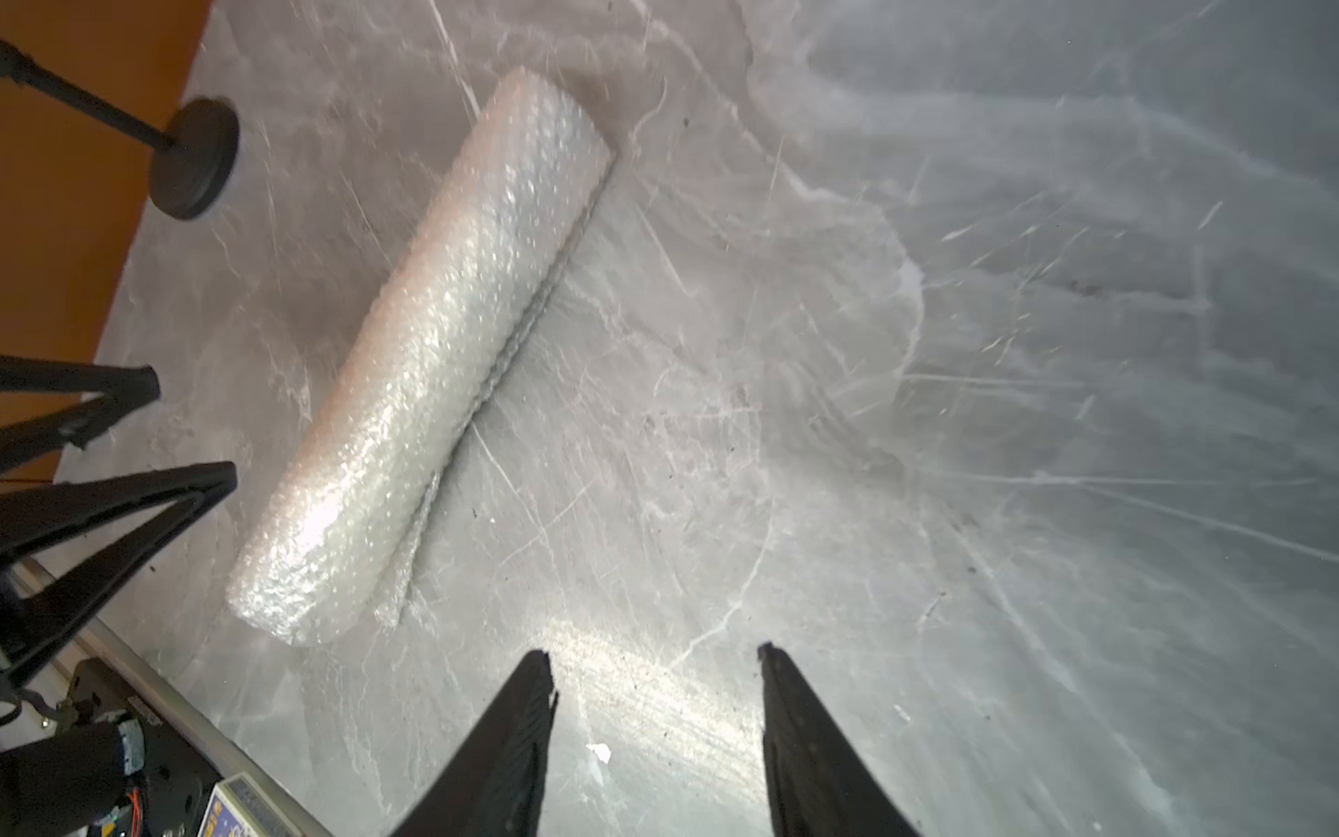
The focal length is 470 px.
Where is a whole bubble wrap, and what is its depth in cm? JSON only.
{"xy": [435, 349], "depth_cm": 26.5}
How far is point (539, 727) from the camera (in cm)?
8.6
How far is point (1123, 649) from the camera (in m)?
0.172
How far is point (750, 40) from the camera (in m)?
0.267
